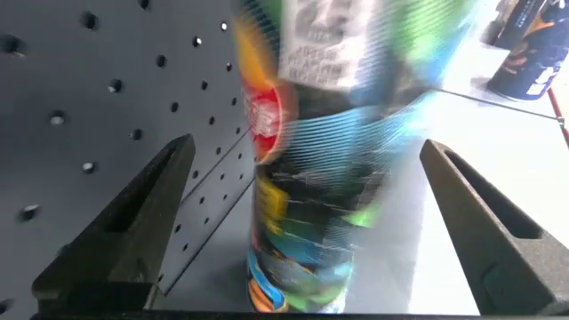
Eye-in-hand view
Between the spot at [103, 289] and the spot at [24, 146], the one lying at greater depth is the spot at [24, 146].
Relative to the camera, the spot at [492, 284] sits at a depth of eight centimetres.
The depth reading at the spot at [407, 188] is twenty-nine centimetres.
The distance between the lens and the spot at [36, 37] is eight centimetres.
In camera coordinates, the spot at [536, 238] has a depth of eight centimetres.
